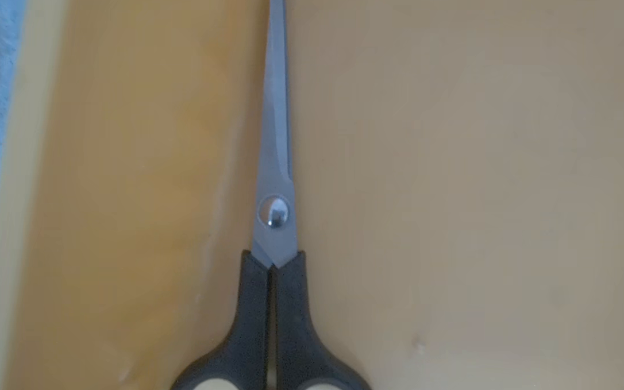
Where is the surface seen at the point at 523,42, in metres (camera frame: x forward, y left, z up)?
(0.109, -0.055, 0.036)

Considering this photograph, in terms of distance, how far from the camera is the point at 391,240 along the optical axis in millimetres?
110

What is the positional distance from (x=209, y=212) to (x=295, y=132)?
0.033 m

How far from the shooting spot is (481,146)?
0.109 metres

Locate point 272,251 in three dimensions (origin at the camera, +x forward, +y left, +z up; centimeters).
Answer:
(10.7, 1.2, -1.5)

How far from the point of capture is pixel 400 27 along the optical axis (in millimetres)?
110

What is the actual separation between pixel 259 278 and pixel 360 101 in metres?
0.054

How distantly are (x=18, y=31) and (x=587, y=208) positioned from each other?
0.167 m

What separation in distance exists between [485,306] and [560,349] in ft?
0.077

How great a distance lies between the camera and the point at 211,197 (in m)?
0.111

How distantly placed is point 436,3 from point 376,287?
7.3cm

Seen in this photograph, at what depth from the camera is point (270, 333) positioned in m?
0.106

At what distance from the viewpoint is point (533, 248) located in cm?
10.9

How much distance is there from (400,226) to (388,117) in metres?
0.028

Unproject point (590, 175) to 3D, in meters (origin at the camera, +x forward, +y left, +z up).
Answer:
(0.109, -0.074, 0.004)

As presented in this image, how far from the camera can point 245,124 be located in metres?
0.112

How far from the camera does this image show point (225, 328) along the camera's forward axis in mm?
111

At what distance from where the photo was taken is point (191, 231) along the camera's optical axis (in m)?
0.109
